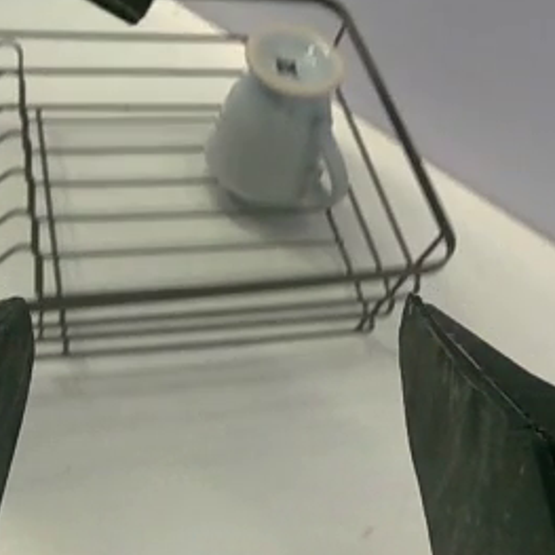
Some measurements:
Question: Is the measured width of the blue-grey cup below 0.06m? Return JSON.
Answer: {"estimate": false}

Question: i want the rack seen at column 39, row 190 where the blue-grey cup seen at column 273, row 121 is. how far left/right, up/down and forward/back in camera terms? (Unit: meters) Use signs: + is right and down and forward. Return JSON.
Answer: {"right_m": 0.159, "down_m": -0.044, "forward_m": -0.032}

